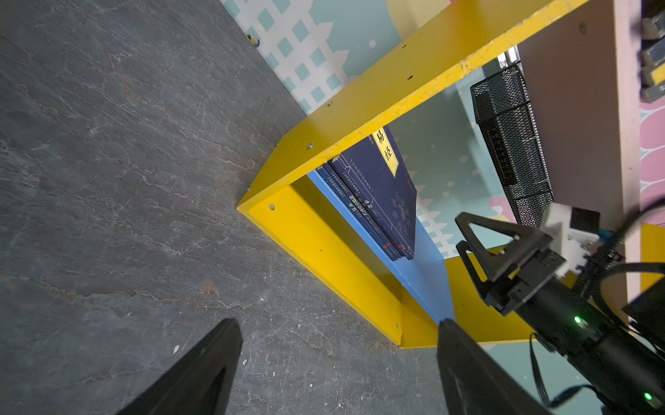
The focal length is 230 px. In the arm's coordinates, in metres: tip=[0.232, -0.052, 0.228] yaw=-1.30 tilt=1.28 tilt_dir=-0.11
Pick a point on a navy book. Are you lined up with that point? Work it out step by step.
Navy book: pixel (370, 167)
Spot straight below the gripper: (136, 361)
Offset right in the image: about 0.116 m
Offset up in the image: about 0.194 m
Image right, in the arm's axes = (cos(yaw), sin(yaw)) = (cos(-1.30), sin(-1.30)) = (0.267, -0.964)
Image up, in the arm's axes = (-sin(yaw), cos(yaw)) = (0.964, 0.267)
Move = offset right * image right + offset up * image up = 0.116 * (0.267, -0.964) + 0.194 * (0.964, 0.267) = (0.218, -0.060) m
Goal = tip + move = (0.232, -0.052) + (0.218, -0.060) = (0.450, -0.112) m
Distance to move = sqrt(0.218^2 + (-0.060)^2) = 0.226 m
Lined up (within 0.02 m)? 0.226 >= 0.02, so no
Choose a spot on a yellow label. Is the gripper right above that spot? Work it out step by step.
Yellow label: pixel (384, 146)
Spot straight below the gripper: (136, 361)
Offset right in the image: about 0.143 m
Offset up in the image: about 0.248 m
Image right, in the arm's axes = (cos(yaw), sin(yaw)) = (cos(-1.30), sin(-1.30)) = (0.267, -0.964)
Image up, in the arm's axes = (-sin(yaw), cos(yaw)) = (0.964, 0.267)
Move = offset right * image right + offset up * image up = 0.143 * (0.267, -0.964) + 0.248 * (0.964, 0.267) = (0.277, -0.072) m
Goal = tip + move = (0.232, -0.052) + (0.277, -0.072) = (0.509, -0.124) m
Distance to move = sqrt(0.277^2 + (-0.072)^2) = 0.286 m
Lined up (within 0.02 m)? 0.286 >= 0.02, so no
